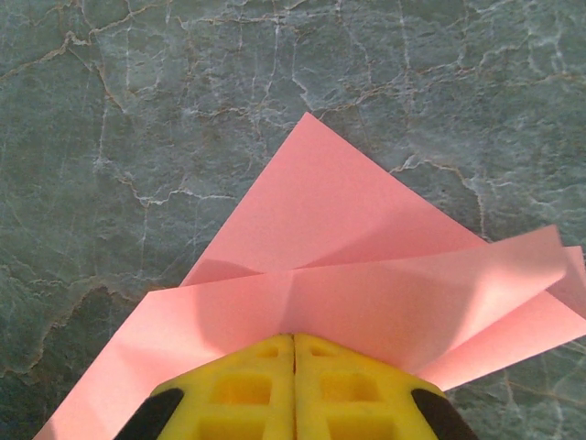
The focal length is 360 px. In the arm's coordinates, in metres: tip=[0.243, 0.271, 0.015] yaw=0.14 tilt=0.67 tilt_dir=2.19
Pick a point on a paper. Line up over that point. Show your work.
Paper: at (330, 251)
Spot straight below the gripper: (300, 350)
Error right in the picture ≈ 0.010 m
Error up in the picture ≈ 0.026 m
Picture right, in the arm's axes = (cos(yaw), sin(yaw)) = (cos(0.14), sin(0.14)) = (0.990, 0.140)
Picture up, in the arm's axes = (-sin(yaw), cos(yaw)) = (-0.140, 0.990)
Move = error right × picture right + error up × picture up = 0.010 × (0.990, 0.140) + 0.026 × (-0.140, 0.990) = (0.006, 0.027) m
Target = tip + move = (0.243, 0.271) + (0.006, 0.027) = (0.249, 0.298) m
Length of the move = √(0.006² + 0.027²) = 0.028 m
Lined up already (within 0.02 m)? 0.028 ≥ 0.02, so no
